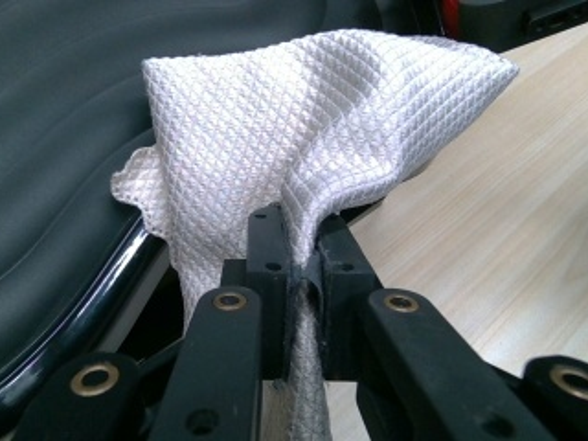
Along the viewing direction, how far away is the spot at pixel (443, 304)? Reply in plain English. The spot at pixel (443, 304) sits about 9.8 in away.
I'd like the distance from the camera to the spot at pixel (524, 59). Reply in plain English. Approximately 14.9 in.
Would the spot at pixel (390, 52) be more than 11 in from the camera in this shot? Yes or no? no
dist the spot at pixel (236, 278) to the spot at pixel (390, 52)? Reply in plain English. Close to 2.9 in.
